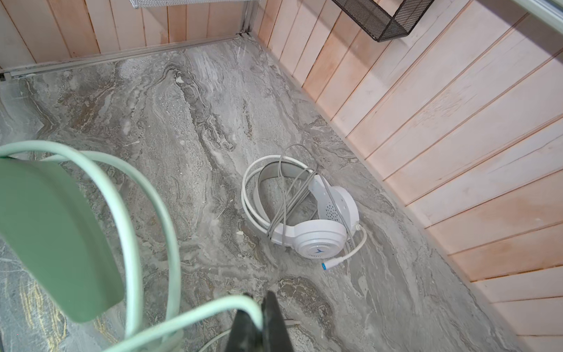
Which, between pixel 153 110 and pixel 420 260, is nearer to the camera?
pixel 153 110

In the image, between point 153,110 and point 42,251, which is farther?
point 153,110

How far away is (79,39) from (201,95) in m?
0.322

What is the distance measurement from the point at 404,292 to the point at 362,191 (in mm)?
208

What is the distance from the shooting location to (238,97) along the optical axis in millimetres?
592

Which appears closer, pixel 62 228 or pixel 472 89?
pixel 62 228

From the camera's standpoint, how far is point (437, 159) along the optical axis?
21.64 inches

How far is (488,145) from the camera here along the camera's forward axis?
0.481 meters

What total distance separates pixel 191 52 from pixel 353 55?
1.389 feet

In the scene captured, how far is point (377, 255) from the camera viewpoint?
0.513 metres

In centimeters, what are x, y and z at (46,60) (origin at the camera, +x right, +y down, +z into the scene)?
(-56.3, -26.0, 49.5)

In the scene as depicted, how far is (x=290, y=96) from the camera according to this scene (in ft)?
2.167

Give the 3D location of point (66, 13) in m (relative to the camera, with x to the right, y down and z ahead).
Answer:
(-0.475, -0.337, 0.460)

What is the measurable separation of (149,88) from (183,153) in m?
0.187

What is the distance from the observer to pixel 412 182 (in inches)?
23.80

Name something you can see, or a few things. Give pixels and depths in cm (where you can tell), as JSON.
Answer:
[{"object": "white headphones", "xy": [315, 234], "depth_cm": 38.3}, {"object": "green cable", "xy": [171, 328]}]

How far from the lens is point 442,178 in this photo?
0.557m

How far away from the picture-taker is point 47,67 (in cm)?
48.1
